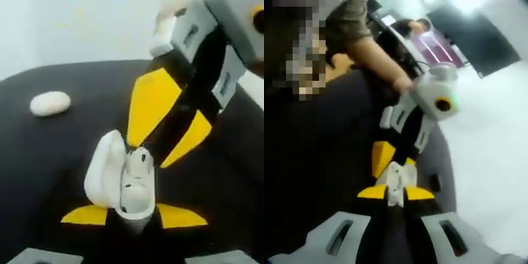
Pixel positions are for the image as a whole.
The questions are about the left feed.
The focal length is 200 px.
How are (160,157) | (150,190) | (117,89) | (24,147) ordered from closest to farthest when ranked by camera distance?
(150,190), (160,157), (24,147), (117,89)

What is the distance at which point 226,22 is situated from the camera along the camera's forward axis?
129mm

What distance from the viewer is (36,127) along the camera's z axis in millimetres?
258

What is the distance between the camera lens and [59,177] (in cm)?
17.1

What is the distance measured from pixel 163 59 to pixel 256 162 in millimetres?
134

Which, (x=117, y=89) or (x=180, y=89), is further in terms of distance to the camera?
(x=117, y=89)

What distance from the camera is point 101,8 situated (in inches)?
22.76

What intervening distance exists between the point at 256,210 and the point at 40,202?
0.164 metres

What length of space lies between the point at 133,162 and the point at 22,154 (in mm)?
153

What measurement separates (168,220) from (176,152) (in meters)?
0.047

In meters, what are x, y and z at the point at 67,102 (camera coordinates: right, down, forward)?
(-0.098, -0.044, 0.297)

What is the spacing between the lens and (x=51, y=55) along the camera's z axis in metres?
0.695

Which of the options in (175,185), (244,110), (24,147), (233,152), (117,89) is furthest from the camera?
(117,89)

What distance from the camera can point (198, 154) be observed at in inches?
7.34

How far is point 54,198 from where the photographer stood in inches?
5.87

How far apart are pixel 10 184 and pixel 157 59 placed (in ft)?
0.542

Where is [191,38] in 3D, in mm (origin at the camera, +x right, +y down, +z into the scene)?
(39, -60, 119)

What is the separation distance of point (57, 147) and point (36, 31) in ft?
2.152

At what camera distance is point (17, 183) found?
6.40 inches

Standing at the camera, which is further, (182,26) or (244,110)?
(244,110)

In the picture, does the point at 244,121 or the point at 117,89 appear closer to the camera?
the point at 244,121

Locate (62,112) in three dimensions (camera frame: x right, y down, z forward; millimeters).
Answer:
(-105, -29, 296)

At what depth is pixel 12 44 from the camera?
58.5 centimetres
